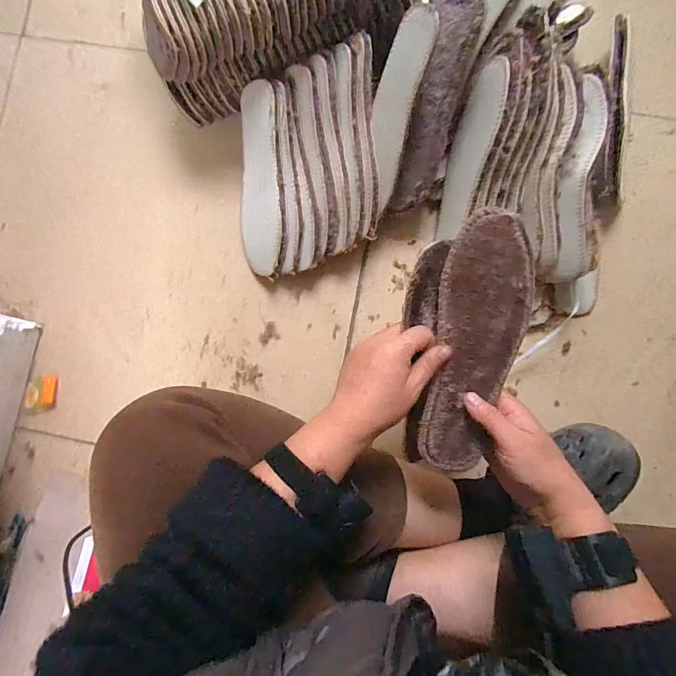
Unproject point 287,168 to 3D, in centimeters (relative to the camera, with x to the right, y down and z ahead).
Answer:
(-6.7, -22.4, 51.6)

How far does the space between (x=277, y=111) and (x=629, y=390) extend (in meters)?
0.595

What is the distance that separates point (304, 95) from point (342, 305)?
0.275m

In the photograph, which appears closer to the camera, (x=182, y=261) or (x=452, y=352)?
(x=452, y=352)

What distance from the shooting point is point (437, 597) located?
1.339 ft

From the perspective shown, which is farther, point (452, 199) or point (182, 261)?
point (182, 261)

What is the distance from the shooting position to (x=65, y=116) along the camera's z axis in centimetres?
62.4

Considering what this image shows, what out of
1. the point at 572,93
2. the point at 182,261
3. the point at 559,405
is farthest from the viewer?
the point at 182,261

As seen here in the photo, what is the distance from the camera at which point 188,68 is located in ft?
1.582

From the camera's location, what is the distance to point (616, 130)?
47.9 centimetres

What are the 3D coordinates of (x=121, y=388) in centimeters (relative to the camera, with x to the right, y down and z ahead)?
(-32.2, 7.5, 58.0)

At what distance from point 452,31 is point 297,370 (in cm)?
44.3

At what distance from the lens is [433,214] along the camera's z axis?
0.552m

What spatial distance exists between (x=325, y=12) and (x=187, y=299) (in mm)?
409

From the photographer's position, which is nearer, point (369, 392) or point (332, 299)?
point (369, 392)

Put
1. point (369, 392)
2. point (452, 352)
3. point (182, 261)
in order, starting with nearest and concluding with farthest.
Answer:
point (369, 392) → point (452, 352) → point (182, 261)

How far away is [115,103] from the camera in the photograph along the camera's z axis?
62.1 centimetres

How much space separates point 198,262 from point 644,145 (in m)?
0.650

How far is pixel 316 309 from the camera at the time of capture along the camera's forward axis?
1.846 feet

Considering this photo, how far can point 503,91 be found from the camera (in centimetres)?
42.9

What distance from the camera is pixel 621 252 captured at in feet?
1.752

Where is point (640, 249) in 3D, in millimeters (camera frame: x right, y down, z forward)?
(417, -121, 538)

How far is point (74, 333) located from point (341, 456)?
1.650ft
